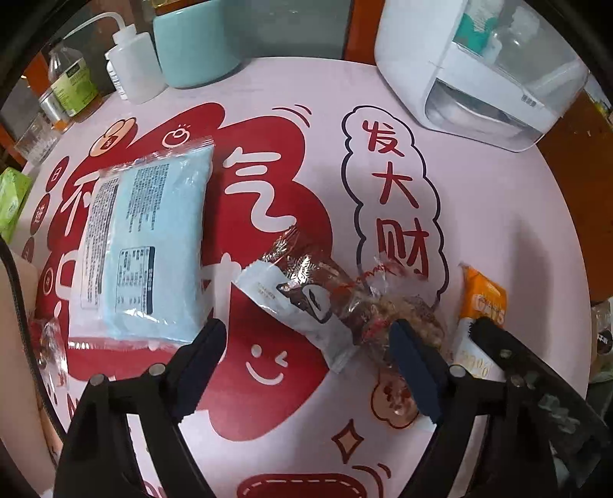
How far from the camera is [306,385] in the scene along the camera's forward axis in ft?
0.425

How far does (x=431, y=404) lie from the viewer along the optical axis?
6.0cm

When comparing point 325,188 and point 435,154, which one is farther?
point 435,154

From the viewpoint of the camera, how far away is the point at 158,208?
135mm

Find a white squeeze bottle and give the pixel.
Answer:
(134, 65)

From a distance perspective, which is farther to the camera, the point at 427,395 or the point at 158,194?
the point at 158,194

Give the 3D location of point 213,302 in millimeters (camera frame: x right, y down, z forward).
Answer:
(-59, 27, 142)

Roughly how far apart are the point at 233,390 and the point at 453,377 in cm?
12.2

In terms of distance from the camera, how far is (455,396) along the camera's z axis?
54 millimetres

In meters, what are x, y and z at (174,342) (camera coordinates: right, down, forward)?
(-0.080, 0.051, 0.124)

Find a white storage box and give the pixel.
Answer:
(478, 69)

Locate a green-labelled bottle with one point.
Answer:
(73, 84)

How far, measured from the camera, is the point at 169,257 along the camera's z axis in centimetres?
12.8

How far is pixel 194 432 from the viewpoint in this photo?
113mm

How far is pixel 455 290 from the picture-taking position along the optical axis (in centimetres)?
15.3

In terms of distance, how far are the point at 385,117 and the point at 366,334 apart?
0.221m

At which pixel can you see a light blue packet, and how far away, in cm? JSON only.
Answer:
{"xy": [149, 245], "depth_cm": 12.7}

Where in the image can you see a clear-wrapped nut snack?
[398, 307]

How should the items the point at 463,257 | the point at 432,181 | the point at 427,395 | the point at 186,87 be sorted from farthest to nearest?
the point at 186,87, the point at 432,181, the point at 463,257, the point at 427,395

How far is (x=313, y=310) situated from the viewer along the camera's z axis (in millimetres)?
131

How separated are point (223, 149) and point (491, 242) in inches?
10.22

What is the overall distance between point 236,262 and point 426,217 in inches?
5.91

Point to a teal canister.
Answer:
(195, 42)
